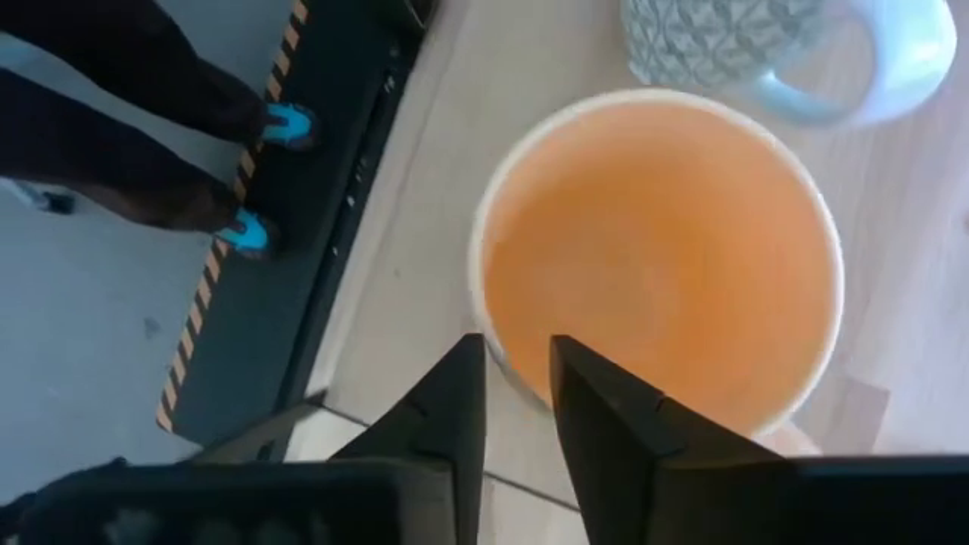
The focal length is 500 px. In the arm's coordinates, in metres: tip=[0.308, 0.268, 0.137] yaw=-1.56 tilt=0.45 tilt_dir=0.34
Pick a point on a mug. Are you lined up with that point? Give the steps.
Mug: pixel (654, 249)
Where the gripper would land: (539, 338)
Error right in the picture: about 0.035 m
Error up in the picture: about 0.029 m
Picture right, in the arm's axes = (cos(yaw), sin(yaw)) = (cos(-1.56), sin(-1.56)) = (0.011, -1.000)
Picture up, in the arm's axes = (-sin(yaw), cos(yaw)) = (1.000, 0.011)
Move = error right * picture right + error up * picture up = 0.035 * (0.011, -1.000) + 0.029 * (1.000, 0.011) = (0.029, -0.035) m
Target = tip + move = (0.308, 0.268) + (0.029, -0.035) = (0.337, 0.233) m
Length of the move = sqrt(0.029^2 + (-0.035)^2) = 0.045 m
Lined up (within 0.02 m)? 0.045 >= 0.02, so no
